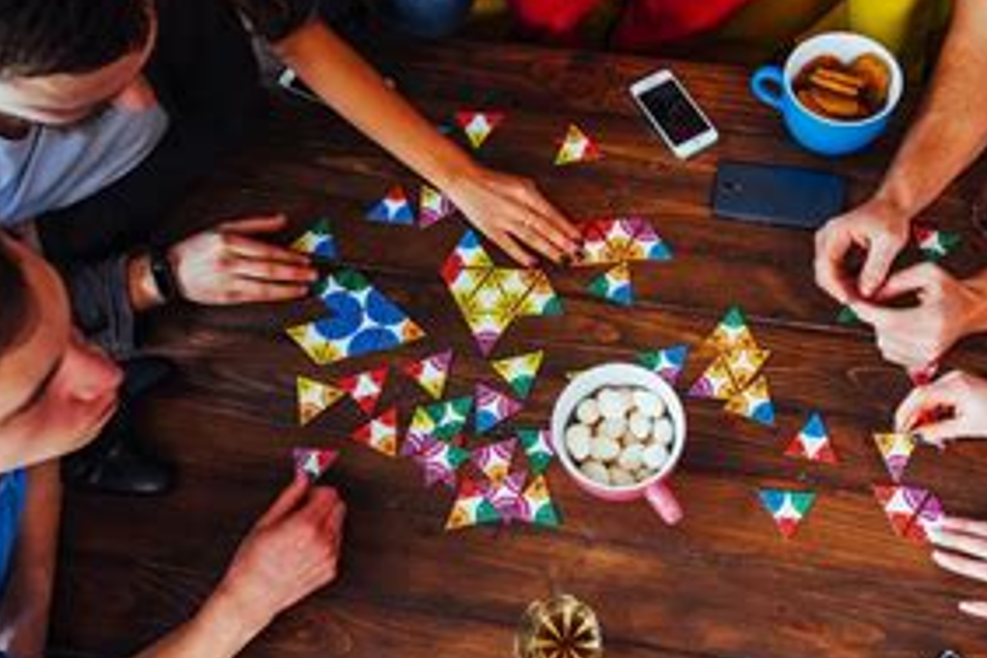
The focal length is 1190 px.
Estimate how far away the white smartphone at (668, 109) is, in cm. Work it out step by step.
Edge pixels: (644, 76), (703, 152)
Real size parallel to the image plane ~ 14.3 cm
Size in pixels = sqrt((703 - 644)**2 + (152 - 76)**2) = 96 px
Distance from the camera = focal length * real size / size in pixels = 1190 * 14.3 / 96 = 177.3 cm
